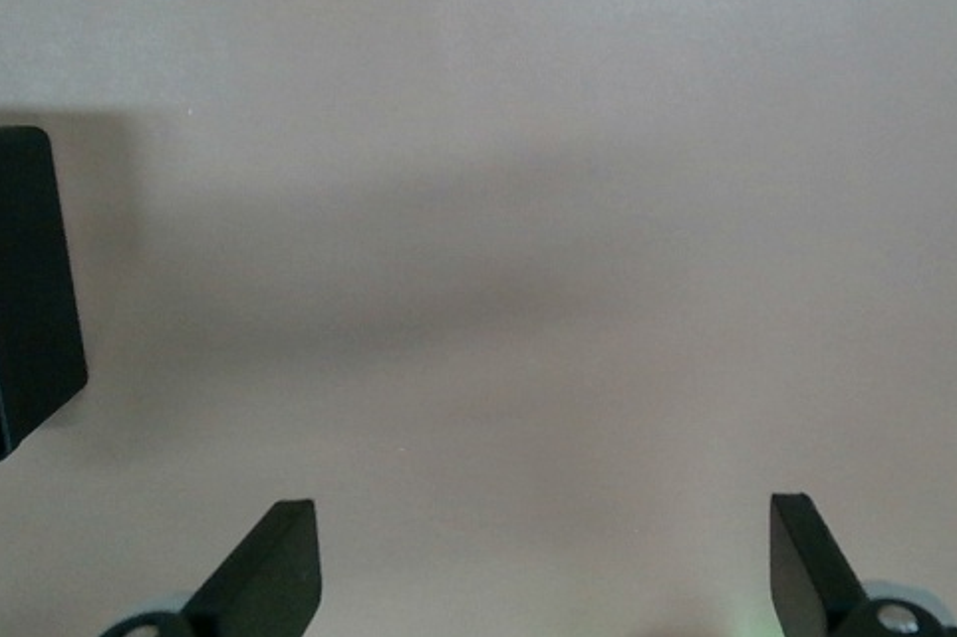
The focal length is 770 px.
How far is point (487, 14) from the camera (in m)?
0.57
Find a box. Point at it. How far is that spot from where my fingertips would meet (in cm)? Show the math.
Where the fingertips would meet: at (546, 511), depth ≈ 16.4 cm
Box: at (16, 290), depth ≈ 54.9 cm
Forward = object depth - fingertip depth = 54.9 - 16.4 = 38.5 cm
Right of the fingertips ≈ -40.8 cm
Down from the fingertips ≈ -1.7 cm
Total distance = √(forward² + right² + down²) = √(38.5² + (-40.8)² + (-1.7)²) = 56.1 cm
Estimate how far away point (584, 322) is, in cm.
62.8
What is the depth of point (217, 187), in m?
0.61
